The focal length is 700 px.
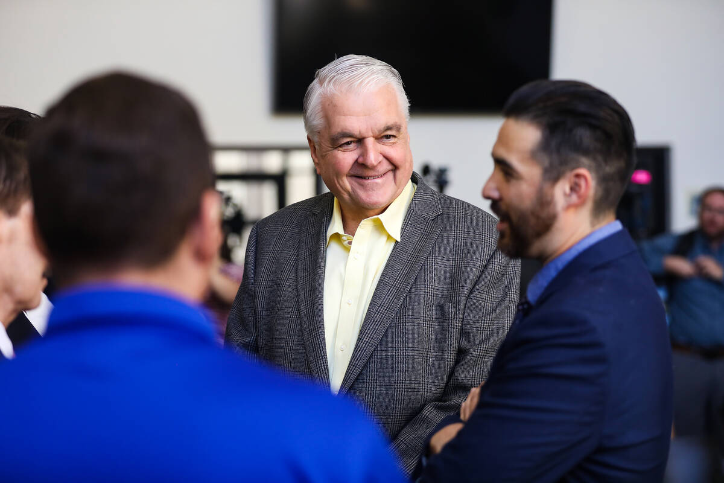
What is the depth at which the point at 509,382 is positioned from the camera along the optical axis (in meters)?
1.07

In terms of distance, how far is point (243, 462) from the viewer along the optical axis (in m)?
0.57

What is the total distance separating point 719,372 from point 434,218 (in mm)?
3030

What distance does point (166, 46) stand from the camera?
450 centimetres

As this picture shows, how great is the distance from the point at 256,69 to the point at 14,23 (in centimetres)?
150

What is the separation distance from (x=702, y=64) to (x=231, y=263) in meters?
3.88

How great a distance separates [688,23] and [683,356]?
8.55 feet

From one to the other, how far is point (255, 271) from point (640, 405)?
3.48 feet

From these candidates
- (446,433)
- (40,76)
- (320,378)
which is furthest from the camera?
(40,76)

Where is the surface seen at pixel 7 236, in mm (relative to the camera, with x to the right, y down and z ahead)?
(-626, -8, 1243)

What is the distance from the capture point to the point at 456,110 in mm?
4875

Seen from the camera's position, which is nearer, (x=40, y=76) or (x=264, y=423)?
(x=264, y=423)

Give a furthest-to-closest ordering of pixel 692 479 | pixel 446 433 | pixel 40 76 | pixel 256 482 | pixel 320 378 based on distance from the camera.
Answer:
pixel 40 76 > pixel 692 479 > pixel 320 378 > pixel 446 433 > pixel 256 482

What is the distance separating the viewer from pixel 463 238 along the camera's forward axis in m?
1.70

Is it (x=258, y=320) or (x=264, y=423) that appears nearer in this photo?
(x=264, y=423)

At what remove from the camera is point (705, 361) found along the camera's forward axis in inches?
160

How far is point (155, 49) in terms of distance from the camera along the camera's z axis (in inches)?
177

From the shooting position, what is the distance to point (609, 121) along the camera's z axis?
1.12 m

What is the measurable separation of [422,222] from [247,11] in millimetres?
3293

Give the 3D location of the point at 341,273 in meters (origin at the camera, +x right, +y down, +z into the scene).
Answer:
(-0.05, 0.08, 1.74)

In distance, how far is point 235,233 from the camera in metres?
4.61

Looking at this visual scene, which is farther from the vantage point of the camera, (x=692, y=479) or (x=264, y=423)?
(x=692, y=479)

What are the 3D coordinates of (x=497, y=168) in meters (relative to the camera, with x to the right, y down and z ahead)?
(0.23, -0.12, 1.20)
